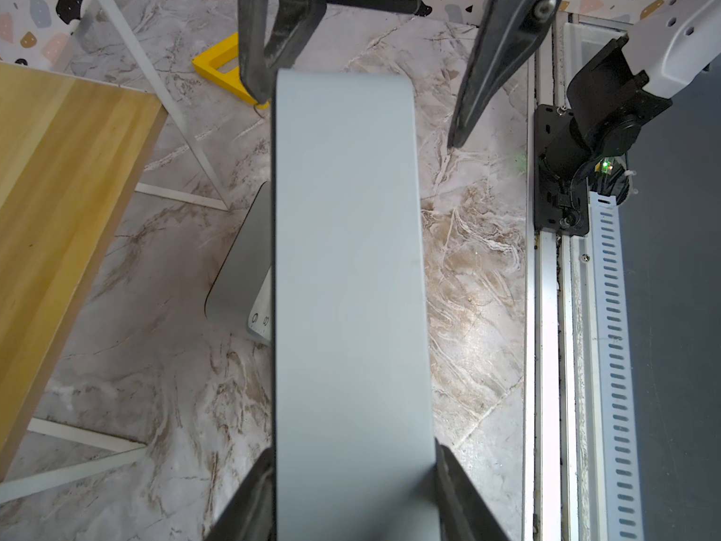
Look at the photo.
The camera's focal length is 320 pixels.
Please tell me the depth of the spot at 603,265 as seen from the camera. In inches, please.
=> 16.7in.
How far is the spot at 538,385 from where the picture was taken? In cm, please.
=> Roughly 36.9cm from the viewpoint.
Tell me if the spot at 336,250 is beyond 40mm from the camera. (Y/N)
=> Y.
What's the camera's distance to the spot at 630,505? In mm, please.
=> Looks like 332mm.
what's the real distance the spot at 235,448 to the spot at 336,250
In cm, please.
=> They're about 33.3cm apart.
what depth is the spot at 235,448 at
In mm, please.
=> Depth: 328mm.
